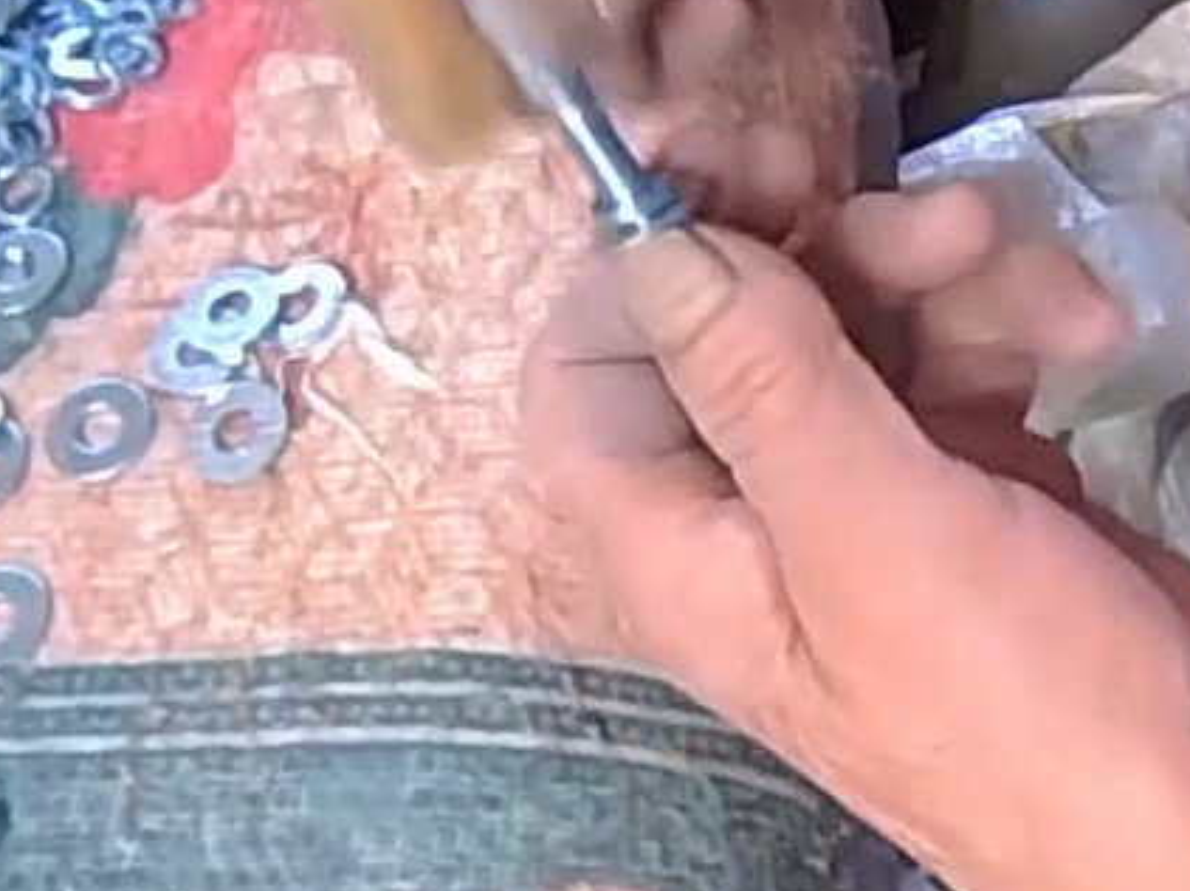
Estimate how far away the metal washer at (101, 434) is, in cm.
30.3
